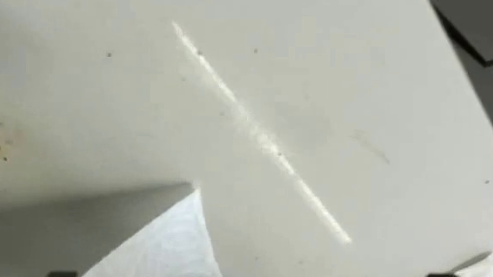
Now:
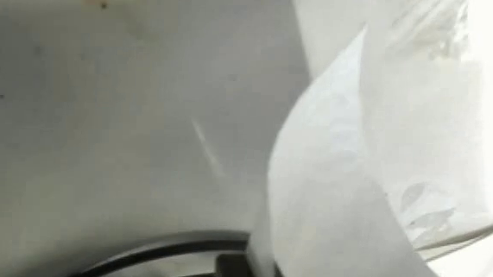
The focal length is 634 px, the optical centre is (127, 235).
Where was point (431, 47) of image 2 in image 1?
[274, 148]
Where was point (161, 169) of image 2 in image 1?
[93, 260]
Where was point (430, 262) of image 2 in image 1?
out of view
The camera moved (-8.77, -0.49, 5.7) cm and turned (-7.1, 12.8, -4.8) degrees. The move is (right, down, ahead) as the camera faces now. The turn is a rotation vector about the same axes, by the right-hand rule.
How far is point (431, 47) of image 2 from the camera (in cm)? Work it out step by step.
In image 1: (274, 148)
Lens distortion: small
With the camera's turn undone = (274, 148) rotated by (7.1, -12.8, 4.8) degrees = (142, 76)
Parallax in x = 142 - 431 = -289 px
Pixels from centre = 142 - 127 = 15 px
Depth = (focal length · move right - pixels from centre · move ahead) / parallax = (634 · (-8.77) - 15 · 5.7) / (-289) = (-5560.18 - 85.5) / (-289) = -5645.68 / (-289) = 19.5 cm
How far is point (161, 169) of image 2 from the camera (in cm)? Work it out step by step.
In image 1: (93, 260)
Lens distortion: small
With the camera's turn undone = (93, 260) rotated by (7.1, -12.8, 4.8) degrees = (-52, 171)
Parallax in x = -52 - 161 = -213 px
Pixels from centre = -52 - 127 = -179 px
Depth = (focal length · move right - pixels from centre · move ahead) / parallax = (634 · (-8.77) - (-179) · 5.7) / (-213) = (-5560.18 - (-1020.3)) / (-213) = -4539.88 / (-213) = 21.3 cm
